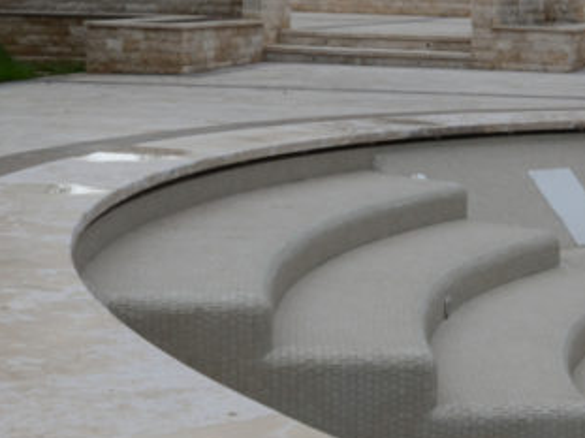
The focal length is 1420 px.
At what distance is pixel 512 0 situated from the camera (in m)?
17.4

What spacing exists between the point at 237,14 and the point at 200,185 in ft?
36.5

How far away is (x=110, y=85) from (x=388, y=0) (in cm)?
1235

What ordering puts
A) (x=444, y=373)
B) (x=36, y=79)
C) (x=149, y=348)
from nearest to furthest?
(x=149, y=348) < (x=444, y=373) < (x=36, y=79)

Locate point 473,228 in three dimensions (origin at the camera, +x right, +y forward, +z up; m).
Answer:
(1.03, 8.04, -0.05)

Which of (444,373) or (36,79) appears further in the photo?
(36,79)

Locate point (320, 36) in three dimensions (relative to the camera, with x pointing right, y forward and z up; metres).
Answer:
(0.38, 18.44, 2.36)

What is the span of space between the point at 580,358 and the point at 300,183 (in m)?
2.30

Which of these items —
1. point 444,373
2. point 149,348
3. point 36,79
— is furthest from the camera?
point 36,79

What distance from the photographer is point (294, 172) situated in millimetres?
8588

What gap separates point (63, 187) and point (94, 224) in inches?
24.3

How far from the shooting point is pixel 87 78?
48.5ft

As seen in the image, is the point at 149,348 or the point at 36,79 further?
the point at 36,79

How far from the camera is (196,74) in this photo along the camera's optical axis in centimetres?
1512

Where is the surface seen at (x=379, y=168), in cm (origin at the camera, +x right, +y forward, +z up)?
(57, 927, 33)

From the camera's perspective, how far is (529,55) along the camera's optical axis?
54.9ft

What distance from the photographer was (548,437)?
518cm

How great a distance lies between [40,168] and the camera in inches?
305

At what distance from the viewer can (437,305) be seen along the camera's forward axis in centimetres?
653

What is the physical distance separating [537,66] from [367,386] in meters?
12.2

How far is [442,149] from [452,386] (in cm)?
430

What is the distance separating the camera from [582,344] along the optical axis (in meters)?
6.90
